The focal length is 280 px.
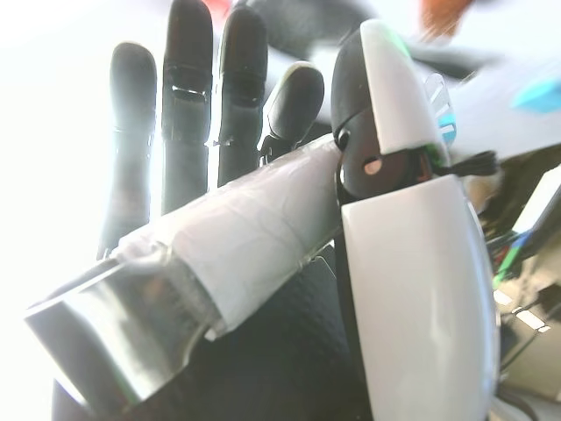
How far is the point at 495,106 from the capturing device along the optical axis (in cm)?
39.2

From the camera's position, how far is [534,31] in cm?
23.2

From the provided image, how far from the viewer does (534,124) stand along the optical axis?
405mm

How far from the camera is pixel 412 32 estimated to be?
0.943ft

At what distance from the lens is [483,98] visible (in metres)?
0.382

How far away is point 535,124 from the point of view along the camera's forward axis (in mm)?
407

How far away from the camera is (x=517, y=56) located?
27.2cm
